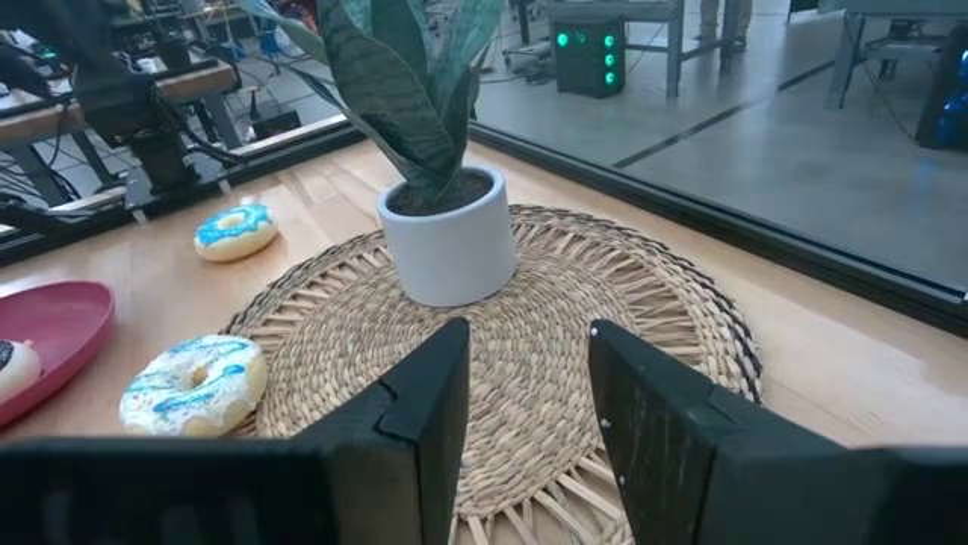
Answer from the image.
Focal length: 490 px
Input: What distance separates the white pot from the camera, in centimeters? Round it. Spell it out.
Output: thirty-four centimetres
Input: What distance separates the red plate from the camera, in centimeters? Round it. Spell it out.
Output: forty-four centimetres
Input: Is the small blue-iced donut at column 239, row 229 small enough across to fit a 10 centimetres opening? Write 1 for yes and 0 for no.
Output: 1
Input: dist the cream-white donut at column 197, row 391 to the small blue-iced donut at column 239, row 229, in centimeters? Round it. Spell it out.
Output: twenty-five centimetres
